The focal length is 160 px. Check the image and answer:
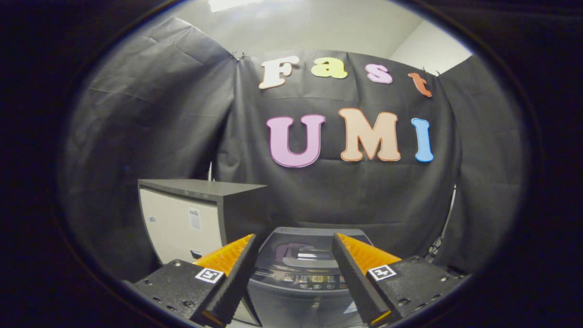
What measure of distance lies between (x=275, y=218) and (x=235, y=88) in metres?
0.97

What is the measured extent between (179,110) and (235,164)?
0.48 meters

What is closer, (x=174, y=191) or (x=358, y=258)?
(x=358, y=258)

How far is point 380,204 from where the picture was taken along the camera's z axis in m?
0.67

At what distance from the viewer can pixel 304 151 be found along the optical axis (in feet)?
2.48

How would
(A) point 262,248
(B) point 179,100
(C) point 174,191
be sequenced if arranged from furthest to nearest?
(B) point 179,100
(A) point 262,248
(C) point 174,191

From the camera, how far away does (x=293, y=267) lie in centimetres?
31.4

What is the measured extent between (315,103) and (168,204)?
2.633 feet

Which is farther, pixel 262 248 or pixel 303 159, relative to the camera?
pixel 303 159

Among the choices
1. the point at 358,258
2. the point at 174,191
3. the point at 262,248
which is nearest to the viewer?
the point at 358,258

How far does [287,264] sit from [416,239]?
0.81 m

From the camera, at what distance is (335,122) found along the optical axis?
2.404ft

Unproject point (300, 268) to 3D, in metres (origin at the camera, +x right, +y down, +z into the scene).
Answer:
(0.019, 0.302, 0.311)

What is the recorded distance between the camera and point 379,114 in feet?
2.31

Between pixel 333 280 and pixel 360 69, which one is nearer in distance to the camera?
pixel 333 280

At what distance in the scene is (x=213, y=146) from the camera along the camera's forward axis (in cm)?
83.7

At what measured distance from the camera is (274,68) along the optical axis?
876 mm

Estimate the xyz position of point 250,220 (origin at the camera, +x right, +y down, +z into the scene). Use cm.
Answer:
(-11.0, 16.9, 37.4)

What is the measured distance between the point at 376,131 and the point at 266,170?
1.991ft

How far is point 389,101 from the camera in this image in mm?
710

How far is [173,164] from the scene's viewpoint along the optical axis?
0.63 m

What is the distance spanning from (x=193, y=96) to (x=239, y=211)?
80.6 cm

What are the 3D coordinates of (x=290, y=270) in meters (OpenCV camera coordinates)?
(-0.005, 0.301, 0.300)
